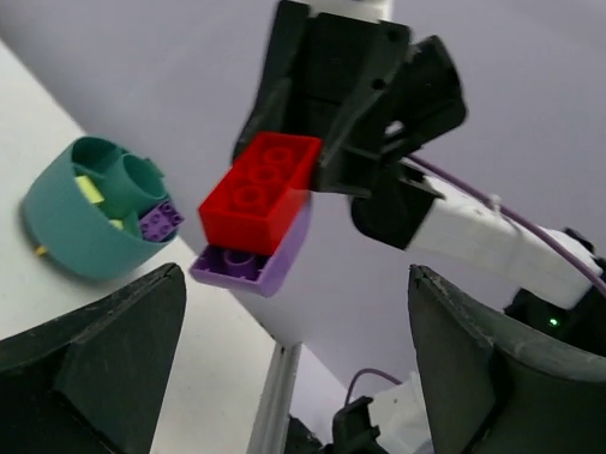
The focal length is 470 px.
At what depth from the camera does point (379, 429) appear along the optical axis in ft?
1.73

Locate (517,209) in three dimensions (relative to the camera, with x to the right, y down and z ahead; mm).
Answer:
(333, -28, 721)

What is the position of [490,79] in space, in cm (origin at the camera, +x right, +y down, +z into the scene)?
(26.9, -21.2, 66.6)

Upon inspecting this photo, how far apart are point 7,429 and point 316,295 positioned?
2.526 feet

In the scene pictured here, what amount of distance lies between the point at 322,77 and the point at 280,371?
57.6 cm

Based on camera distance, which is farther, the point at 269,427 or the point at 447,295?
the point at 269,427

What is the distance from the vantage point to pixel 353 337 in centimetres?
84.9

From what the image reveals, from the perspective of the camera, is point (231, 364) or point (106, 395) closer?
point (106, 395)

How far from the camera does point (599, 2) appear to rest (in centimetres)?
62.4

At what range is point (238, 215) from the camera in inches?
7.24

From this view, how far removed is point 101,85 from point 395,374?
707 mm

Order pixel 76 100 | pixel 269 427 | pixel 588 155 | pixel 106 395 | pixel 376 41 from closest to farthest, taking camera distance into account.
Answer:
pixel 106 395 < pixel 376 41 < pixel 269 427 < pixel 588 155 < pixel 76 100

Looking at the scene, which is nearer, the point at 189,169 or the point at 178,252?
the point at 178,252

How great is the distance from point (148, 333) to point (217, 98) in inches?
26.14

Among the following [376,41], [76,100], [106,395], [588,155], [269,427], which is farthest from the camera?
[76,100]

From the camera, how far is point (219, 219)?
0.19m

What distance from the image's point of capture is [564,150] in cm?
68.9

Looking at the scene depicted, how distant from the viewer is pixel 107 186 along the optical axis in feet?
1.63

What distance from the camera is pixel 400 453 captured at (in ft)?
1.72

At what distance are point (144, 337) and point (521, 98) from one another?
692 millimetres

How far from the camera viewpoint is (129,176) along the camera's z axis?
1.623 ft

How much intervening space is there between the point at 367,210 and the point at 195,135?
46.1 centimetres

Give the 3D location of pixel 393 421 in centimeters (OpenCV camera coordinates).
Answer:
(10.1, 21.7, 52.5)
